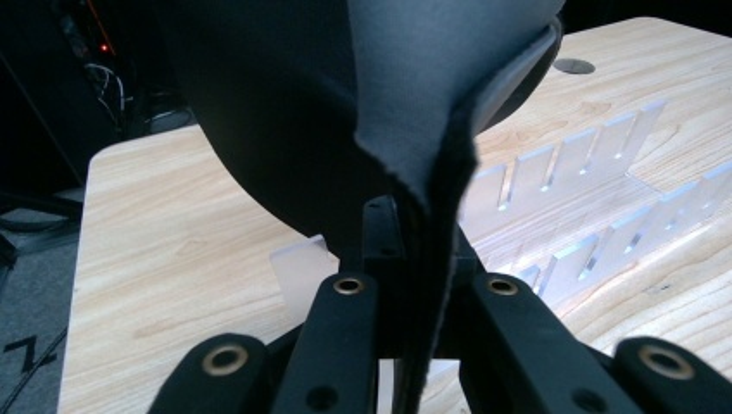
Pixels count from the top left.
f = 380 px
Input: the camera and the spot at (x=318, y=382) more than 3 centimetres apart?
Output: Yes.
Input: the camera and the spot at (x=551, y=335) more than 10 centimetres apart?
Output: No.
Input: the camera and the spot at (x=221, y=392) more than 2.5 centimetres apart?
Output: Yes.
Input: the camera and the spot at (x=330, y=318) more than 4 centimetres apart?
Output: Yes.
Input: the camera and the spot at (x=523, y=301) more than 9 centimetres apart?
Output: No.
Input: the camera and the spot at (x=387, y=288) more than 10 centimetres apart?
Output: No.
